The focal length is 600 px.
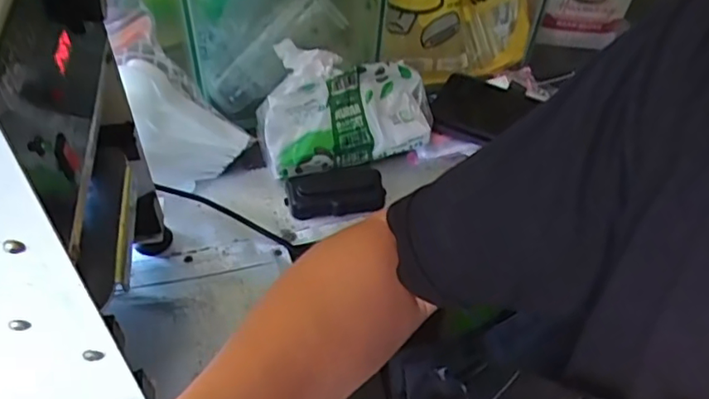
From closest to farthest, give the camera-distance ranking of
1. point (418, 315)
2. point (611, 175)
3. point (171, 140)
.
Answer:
point (611, 175) < point (418, 315) < point (171, 140)

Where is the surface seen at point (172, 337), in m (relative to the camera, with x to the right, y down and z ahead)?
(-0.165, 0.125, 0.540)

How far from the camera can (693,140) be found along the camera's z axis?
23.4 cm

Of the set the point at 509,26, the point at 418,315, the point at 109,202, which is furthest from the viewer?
the point at 509,26

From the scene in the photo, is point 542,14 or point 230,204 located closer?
point 230,204

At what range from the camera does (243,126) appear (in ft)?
2.329

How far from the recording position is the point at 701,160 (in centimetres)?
23.1

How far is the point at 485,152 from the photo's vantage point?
34.1 cm

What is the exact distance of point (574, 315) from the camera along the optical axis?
13.41 inches

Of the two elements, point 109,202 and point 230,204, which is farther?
point 230,204

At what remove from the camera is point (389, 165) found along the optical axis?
2.327 ft

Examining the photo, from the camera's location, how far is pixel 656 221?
0.829 feet

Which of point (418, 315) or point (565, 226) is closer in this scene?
point (565, 226)

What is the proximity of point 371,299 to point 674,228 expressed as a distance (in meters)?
0.164

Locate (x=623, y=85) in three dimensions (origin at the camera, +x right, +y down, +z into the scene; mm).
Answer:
(122, -52, 271)

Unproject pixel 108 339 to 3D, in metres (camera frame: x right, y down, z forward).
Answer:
(-0.152, 0.087, 0.369)

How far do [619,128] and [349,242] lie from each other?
170 millimetres

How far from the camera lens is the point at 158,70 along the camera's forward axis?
0.636 meters

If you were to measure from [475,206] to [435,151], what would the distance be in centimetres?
41.0

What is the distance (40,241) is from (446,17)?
0.586 metres

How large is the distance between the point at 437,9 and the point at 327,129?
0.223 metres

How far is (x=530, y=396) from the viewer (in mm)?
366

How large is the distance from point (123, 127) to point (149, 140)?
133mm
